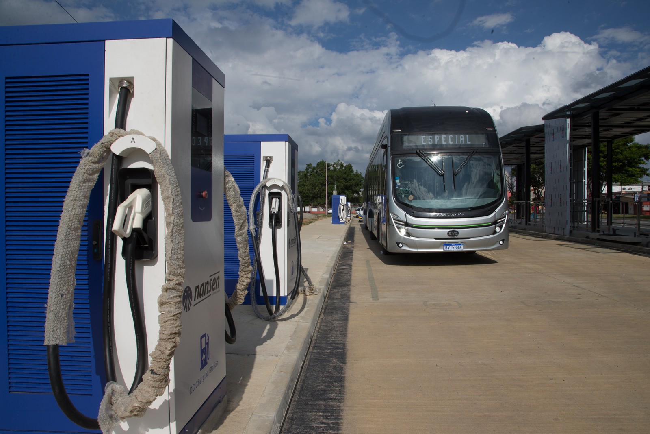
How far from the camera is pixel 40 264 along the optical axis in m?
2.27

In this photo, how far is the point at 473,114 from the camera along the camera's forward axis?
10812mm

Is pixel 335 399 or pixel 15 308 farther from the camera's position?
pixel 335 399

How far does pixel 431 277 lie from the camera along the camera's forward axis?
911 centimetres

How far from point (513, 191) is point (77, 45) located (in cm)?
4832

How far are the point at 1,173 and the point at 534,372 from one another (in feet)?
14.2

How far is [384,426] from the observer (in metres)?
3.14

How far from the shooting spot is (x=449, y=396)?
359cm

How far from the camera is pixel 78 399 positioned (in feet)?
7.52

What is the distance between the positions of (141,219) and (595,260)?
11.6 meters

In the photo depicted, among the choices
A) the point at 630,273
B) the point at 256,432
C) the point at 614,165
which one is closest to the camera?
the point at 256,432

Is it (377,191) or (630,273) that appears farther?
(377,191)

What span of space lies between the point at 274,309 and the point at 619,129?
64.1 feet

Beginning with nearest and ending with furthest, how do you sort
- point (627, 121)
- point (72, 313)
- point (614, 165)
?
point (72, 313) < point (627, 121) < point (614, 165)

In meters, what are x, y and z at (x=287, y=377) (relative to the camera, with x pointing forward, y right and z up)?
(3.50, -0.30, -1.27)

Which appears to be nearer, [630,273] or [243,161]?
[243,161]

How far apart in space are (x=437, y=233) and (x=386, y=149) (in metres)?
2.55

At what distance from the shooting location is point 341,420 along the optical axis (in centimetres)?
323

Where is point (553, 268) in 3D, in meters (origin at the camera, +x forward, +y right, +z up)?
(9.77, 5.07, -1.13)

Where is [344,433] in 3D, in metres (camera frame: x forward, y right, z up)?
(3.04, 0.13, -1.50)

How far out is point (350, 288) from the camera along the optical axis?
320 inches

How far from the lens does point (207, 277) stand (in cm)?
263

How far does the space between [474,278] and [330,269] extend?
9.61 ft
